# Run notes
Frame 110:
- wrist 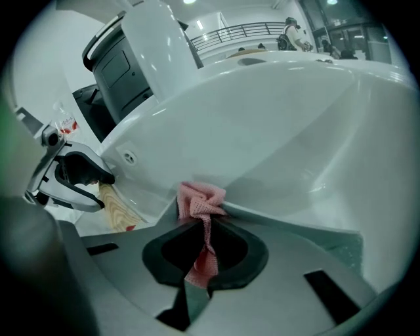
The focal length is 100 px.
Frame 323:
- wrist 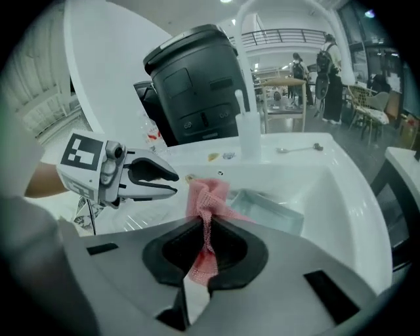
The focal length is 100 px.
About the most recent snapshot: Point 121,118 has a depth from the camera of 35.5 centimeters.
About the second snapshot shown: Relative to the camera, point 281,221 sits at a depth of 22.7 centimeters.
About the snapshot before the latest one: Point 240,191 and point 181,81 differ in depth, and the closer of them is point 181,81.
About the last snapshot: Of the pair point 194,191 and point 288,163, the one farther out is point 288,163.
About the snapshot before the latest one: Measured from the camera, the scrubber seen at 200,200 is 10.1 centimeters away.
